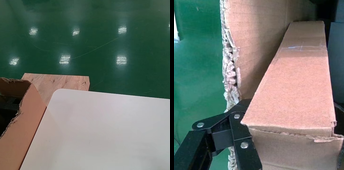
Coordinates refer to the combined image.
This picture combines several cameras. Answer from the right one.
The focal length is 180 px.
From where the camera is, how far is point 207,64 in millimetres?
1400

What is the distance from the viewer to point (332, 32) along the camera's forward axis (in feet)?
1.07

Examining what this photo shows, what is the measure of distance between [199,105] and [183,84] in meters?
0.22

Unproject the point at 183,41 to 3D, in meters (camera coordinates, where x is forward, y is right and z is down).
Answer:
(1.401, -0.534, -0.314)

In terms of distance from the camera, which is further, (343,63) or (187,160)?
(343,63)

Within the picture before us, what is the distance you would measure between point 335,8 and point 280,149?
28.8 centimetres

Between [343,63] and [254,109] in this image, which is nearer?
[254,109]

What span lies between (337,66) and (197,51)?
1214 millimetres

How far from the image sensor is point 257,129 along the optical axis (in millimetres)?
113

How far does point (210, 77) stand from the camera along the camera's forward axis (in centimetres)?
143.5

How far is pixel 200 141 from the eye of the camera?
0.10 meters

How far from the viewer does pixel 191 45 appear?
139.2cm

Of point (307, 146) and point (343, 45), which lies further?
point (343, 45)

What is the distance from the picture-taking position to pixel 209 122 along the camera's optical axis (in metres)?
0.12

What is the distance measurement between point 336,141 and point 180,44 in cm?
149.5

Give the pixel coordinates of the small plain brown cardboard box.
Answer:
(294, 92)

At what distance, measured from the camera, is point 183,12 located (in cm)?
129.9

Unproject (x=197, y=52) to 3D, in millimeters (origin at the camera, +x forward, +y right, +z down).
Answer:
(1392, -432, -235)
